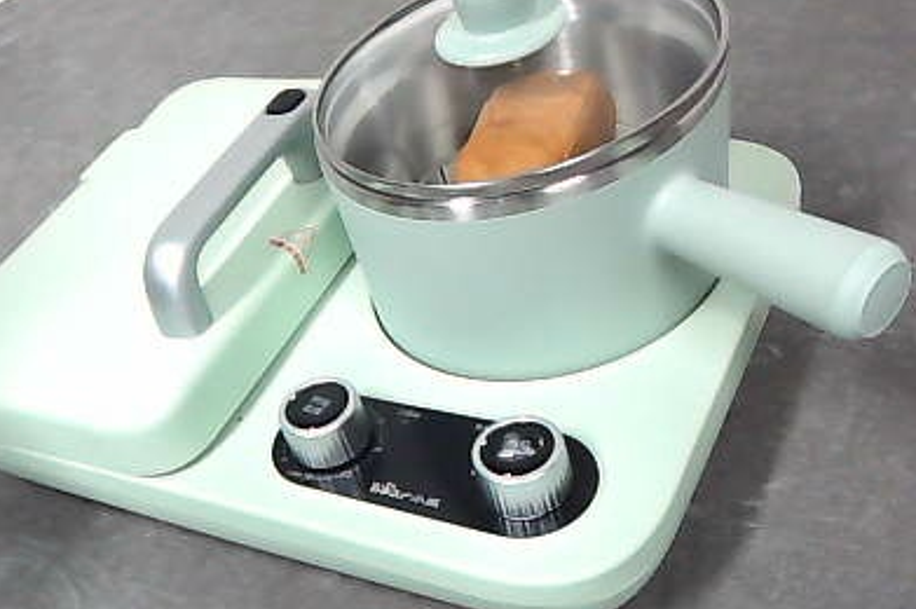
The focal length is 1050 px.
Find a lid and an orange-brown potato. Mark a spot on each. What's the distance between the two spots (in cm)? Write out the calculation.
Lid: at (633, 22), depth: about 40.3 cm
Orange-brown potato: at (539, 120), depth: about 38.4 cm
Gap across the image: about 5.8 cm
Depth gap = 40.3 - 38.4 = 1.9 cm
Distance = sqrt(gap across the image^2 + depth gap^2) = sqrt(5.8^2 + 1.9^2) = 6.1 cm
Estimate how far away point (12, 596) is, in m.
0.497
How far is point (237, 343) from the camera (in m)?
0.446
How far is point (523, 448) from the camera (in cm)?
37.0
